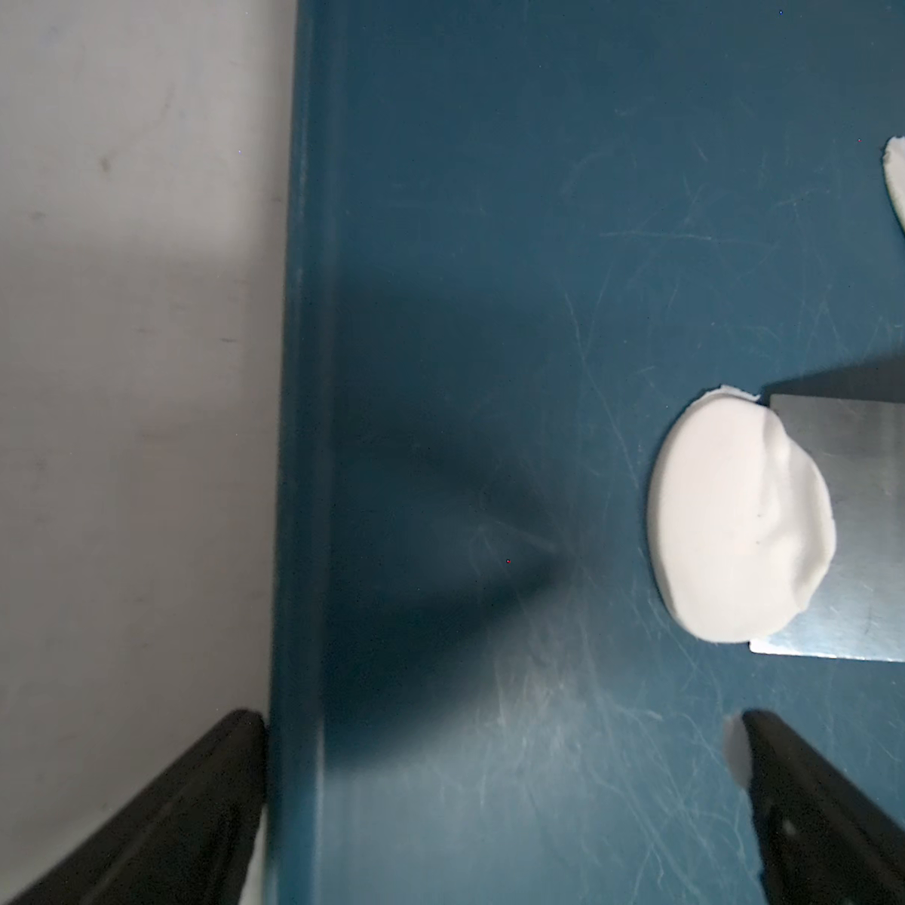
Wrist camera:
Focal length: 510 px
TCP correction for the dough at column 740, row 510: right: 0.066 meters / up: 0.007 meters
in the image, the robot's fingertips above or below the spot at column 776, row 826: above
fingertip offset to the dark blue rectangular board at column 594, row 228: right: 0.022 meters / up: 0.075 meters / forward: 0.072 meters
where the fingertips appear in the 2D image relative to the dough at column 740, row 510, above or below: below
